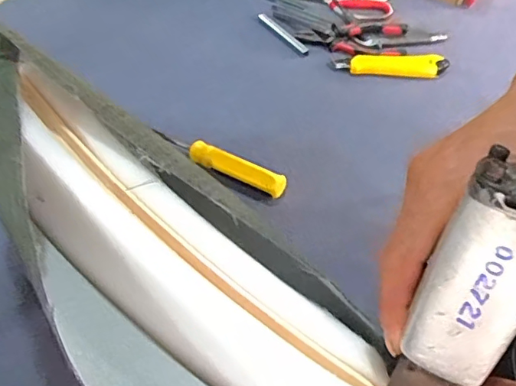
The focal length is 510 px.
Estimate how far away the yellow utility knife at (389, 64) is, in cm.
69.4
